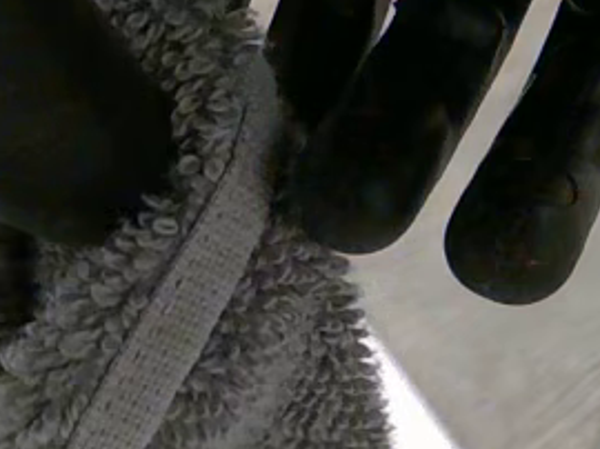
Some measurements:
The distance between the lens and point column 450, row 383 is 68 cm.
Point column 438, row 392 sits 69 cm from the camera.
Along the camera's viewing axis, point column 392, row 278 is 73 cm out.
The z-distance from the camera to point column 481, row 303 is 68 cm.
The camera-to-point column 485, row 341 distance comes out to 67 cm.
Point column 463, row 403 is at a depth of 67 cm.
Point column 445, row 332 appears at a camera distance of 69 cm.
